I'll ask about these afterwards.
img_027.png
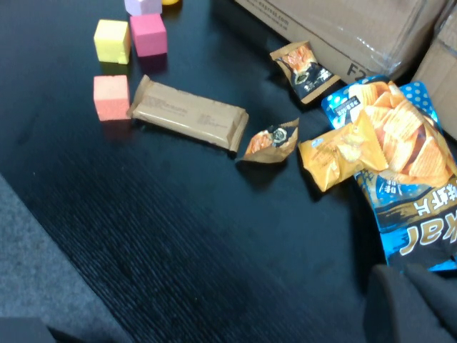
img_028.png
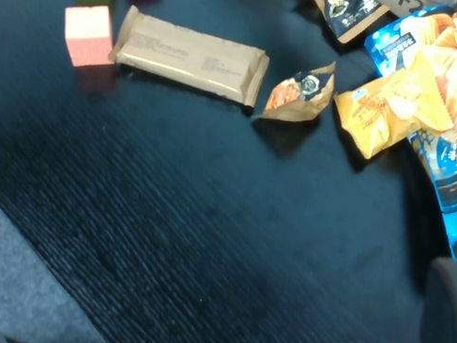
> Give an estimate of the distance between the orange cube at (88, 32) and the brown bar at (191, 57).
Roughly 8.9cm
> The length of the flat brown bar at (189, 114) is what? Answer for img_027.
Roughly 13.4cm
